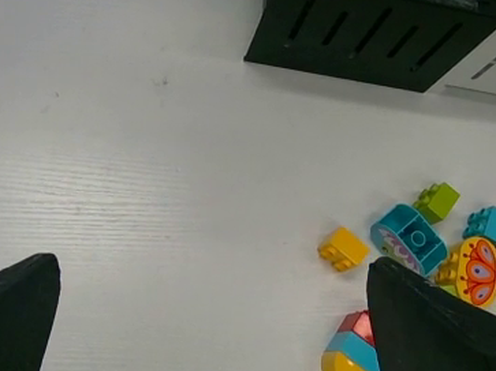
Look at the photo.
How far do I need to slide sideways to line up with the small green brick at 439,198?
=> Should be 191 millimetres to the right.
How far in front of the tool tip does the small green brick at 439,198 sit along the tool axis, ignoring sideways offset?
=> 224 millimetres.
